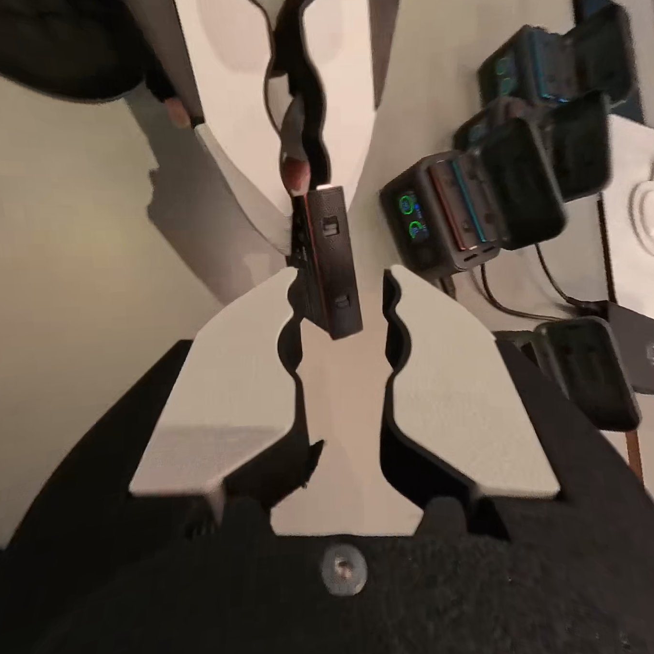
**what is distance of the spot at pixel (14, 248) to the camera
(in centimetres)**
19.2 centimetres.

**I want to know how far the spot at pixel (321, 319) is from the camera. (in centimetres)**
15.1 centimetres.

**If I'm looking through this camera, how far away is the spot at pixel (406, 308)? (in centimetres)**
10.4 centimetres.

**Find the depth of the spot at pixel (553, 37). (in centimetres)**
28.2 centimetres.

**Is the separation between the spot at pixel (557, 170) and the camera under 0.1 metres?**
No.

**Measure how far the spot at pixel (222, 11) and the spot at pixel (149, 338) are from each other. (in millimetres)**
156 millimetres.

